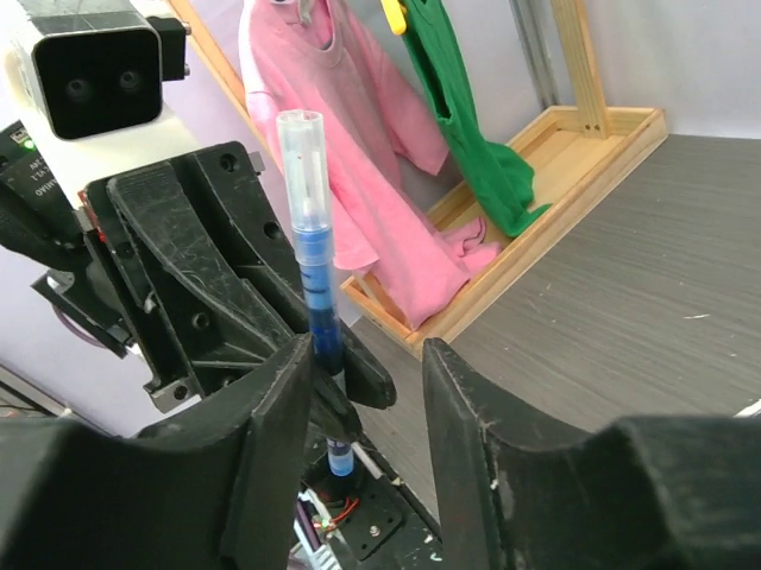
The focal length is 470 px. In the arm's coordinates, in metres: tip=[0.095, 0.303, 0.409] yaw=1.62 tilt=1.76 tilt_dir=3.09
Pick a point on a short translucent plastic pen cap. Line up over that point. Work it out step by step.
Short translucent plastic pen cap: at (300, 127)
Spot straight below the gripper: (367, 346)
Offset right in the image ~ 0.019 m, after correcting for the viewing angle (in raw pixels, the point is left of the landing spot)
Offset up in the image ~ 0.003 m
Image right, in the arm's axes = (cos(yaw), sin(yaw)) = (cos(1.62), sin(1.62)) = (-0.049, 0.999)
Image up, in the arm's axes = (-sin(yaw), cos(yaw)) = (-0.999, -0.049)
Move = offset right * image right + offset up * image up = 0.019 * (-0.049, 0.999) + 0.003 * (-0.999, -0.049) = (-0.004, 0.019) m
Target = tip + move = (0.095, 0.303) + (-0.004, 0.019) = (0.091, 0.322) m
Distance to move = sqrt((-0.004)**2 + 0.019**2) = 0.019 m
Already lined up (within 0.02 m)? 0.019 < 0.02, so yes
